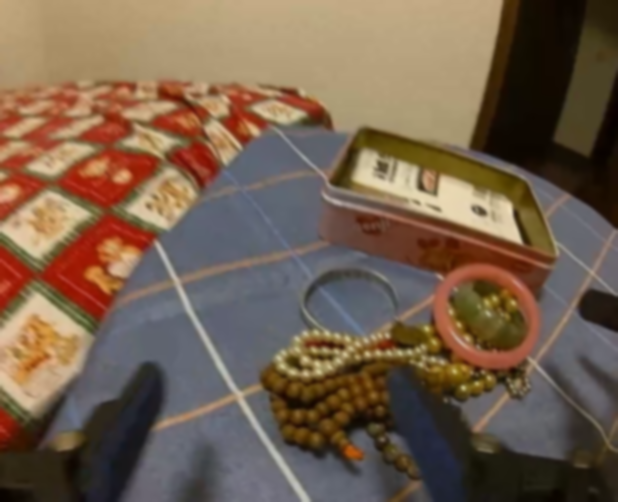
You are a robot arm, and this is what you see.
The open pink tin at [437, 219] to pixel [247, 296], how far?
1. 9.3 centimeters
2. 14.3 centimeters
2. 14.3 centimeters

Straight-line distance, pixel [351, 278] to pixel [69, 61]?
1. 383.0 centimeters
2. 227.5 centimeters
2. 227.5 centimeters

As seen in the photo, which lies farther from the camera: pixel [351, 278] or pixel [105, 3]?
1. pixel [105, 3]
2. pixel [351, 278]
1. pixel [105, 3]

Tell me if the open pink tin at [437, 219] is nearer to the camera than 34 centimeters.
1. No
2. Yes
2. Yes

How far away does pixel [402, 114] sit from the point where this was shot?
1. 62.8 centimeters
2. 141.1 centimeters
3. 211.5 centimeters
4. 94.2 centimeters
2. 141.1 centimeters

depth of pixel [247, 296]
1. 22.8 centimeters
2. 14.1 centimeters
1. 22.8 centimeters

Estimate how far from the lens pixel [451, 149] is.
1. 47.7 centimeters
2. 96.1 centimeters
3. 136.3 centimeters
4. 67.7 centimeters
1. 47.7 centimeters

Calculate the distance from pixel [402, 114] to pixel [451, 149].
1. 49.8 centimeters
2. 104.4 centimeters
2. 104.4 centimeters

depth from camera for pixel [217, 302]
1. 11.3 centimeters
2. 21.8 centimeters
2. 21.8 centimeters

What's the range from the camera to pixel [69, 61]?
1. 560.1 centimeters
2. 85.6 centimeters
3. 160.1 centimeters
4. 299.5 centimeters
3. 160.1 centimeters

